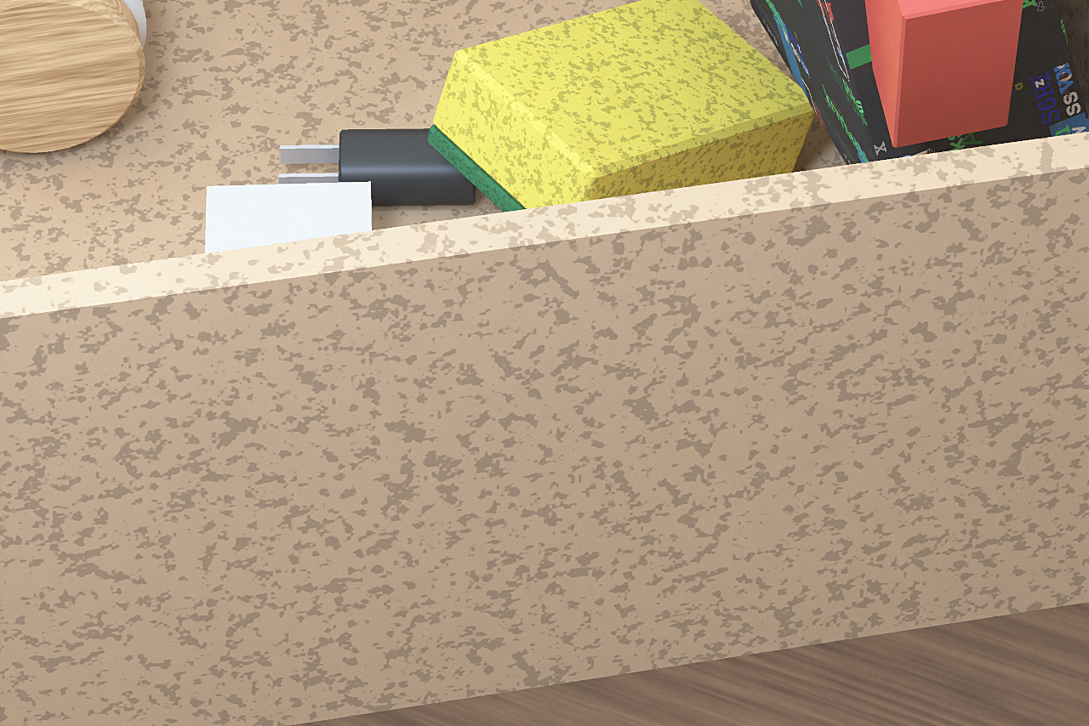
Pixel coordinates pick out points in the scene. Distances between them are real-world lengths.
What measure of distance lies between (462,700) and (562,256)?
167mm

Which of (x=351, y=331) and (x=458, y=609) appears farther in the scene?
(x=458, y=609)

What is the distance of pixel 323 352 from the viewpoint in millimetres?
983

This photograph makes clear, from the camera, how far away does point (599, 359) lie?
100.5cm

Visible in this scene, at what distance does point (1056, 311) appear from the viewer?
102.6cm

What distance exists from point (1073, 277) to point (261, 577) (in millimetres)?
224

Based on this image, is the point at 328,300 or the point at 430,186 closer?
the point at 328,300

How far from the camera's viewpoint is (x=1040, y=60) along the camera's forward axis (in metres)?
1.099

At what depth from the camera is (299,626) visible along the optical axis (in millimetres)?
1055

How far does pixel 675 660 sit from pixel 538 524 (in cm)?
7.5

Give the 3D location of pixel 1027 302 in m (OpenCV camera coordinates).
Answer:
(0.124, -0.016, 1.021)

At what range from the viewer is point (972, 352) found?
3.382 feet

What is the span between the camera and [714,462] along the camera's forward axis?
1.041 m

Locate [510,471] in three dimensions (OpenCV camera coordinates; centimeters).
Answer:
(-0.9, 2.8, 102.8)

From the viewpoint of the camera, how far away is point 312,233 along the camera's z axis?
1.168 meters

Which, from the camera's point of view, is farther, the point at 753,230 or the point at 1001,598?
the point at 1001,598

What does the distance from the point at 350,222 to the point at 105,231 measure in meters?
0.088

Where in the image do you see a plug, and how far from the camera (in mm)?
(386,167), 1208 mm
